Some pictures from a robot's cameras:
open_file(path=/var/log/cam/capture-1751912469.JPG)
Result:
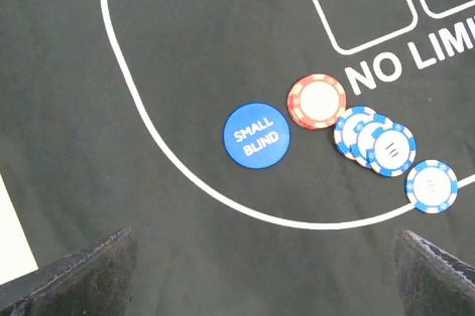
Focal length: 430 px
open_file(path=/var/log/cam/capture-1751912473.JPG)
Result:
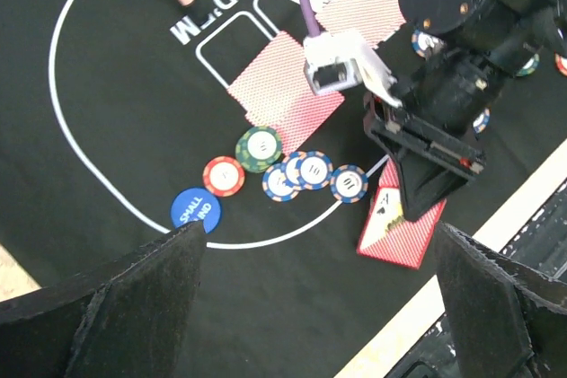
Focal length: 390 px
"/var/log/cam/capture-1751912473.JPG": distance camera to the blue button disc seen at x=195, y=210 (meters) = 0.384
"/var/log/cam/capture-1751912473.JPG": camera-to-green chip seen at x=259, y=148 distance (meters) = 0.380
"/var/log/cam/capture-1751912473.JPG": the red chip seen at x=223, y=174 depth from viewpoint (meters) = 0.384
